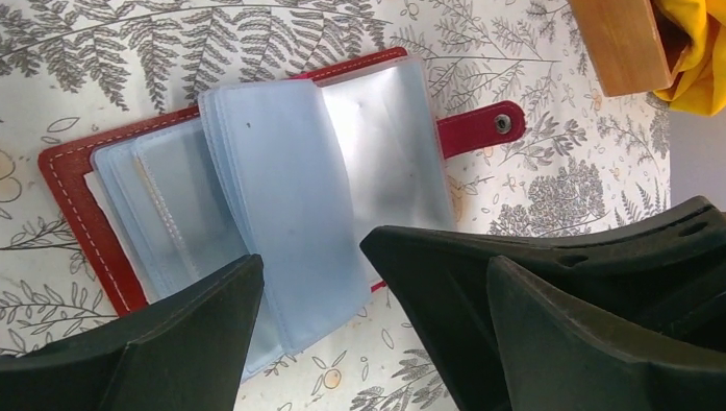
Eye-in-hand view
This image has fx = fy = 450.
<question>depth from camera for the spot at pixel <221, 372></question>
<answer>11.2 cm</answer>
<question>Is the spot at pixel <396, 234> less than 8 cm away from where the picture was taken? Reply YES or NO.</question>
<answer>NO</answer>
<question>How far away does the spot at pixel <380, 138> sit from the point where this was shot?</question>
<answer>20.0 cm</answer>
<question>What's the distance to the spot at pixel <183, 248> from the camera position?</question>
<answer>15.9 cm</answer>
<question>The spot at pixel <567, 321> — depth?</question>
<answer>8.7 cm</answer>
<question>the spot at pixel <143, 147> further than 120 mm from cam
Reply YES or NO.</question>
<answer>YES</answer>
